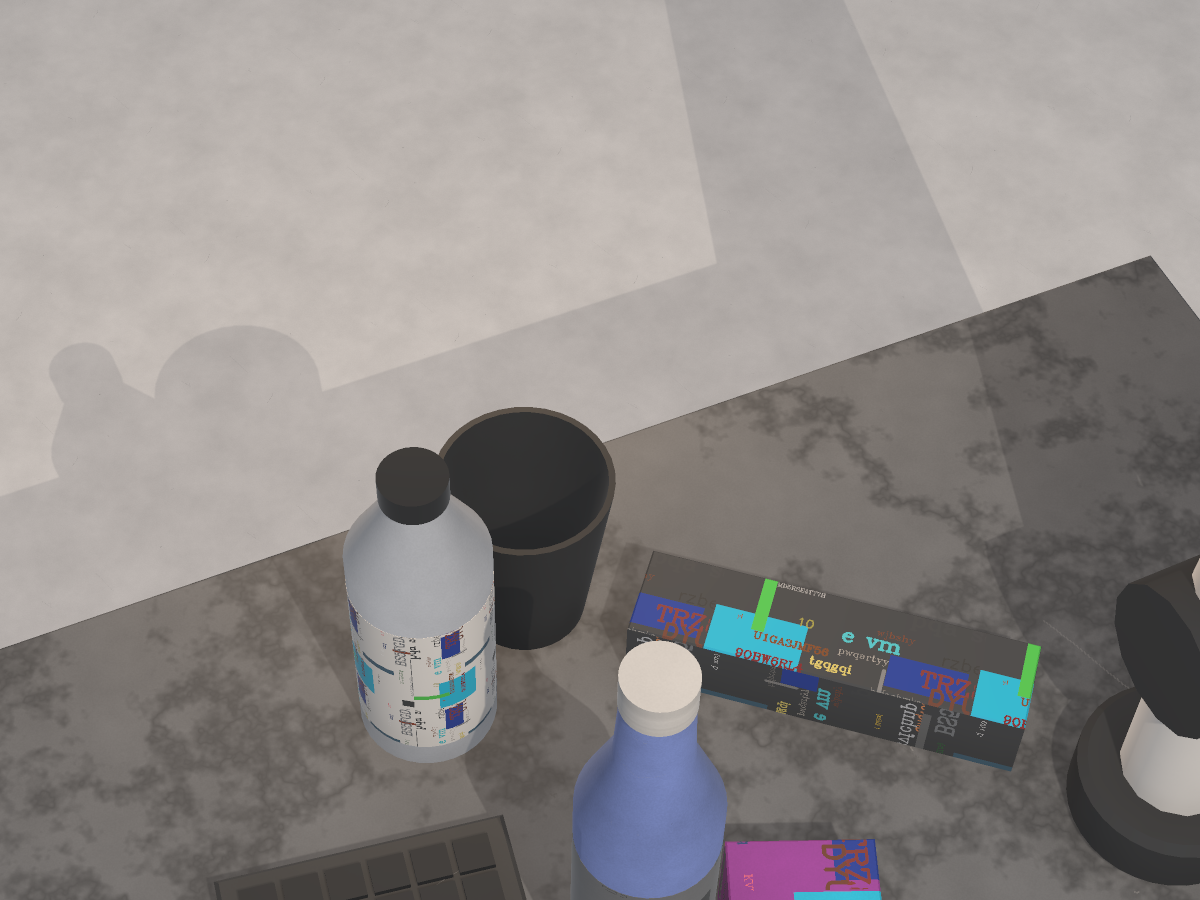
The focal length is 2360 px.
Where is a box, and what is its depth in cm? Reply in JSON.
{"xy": [841, 660], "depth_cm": 107.0}
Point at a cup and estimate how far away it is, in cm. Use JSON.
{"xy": [535, 506], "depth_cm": 112.4}
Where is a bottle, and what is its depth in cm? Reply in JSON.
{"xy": [650, 790], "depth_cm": 87.5}
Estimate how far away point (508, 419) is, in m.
1.081
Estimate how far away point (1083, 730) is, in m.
1.061
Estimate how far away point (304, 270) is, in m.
2.061
